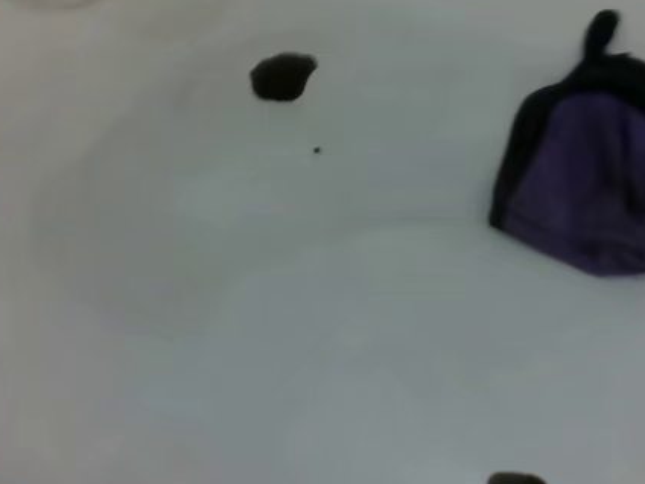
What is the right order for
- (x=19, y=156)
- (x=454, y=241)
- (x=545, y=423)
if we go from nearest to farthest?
(x=545, y=423)
(x=454, y=241)
(x=19, y=156)

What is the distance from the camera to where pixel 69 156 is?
0.567 metres

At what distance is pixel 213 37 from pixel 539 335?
27.7 centimetres

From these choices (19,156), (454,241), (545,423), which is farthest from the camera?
(19,156)

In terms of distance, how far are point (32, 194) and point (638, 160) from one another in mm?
348

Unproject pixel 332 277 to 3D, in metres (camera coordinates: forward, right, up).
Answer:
(0.516, 0.005, -0.020)

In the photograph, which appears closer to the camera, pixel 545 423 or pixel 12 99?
pixel 545 423

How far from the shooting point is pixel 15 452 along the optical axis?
1.616 feet

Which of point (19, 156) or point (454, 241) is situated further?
point (19, 156)

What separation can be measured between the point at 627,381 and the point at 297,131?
23.7 cm

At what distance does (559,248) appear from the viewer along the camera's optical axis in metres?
0.501

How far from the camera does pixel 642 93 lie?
20.42 inches

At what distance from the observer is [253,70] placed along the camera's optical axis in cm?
58.0

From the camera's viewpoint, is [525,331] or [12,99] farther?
[12,99]

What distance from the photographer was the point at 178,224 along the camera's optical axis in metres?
0.540

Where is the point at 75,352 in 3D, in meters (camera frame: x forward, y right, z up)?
(0.513, -0.135, -0.061)

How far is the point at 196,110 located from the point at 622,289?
272 mm

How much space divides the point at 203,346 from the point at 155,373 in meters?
0.029

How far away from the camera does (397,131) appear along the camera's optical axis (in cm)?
55.1

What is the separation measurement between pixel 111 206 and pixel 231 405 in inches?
5.65

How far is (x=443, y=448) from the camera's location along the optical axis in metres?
0.469

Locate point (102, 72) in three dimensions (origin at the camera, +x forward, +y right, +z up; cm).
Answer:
(59.1, -13.6, 10.5)

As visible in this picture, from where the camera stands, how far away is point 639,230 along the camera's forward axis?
48.4 cm
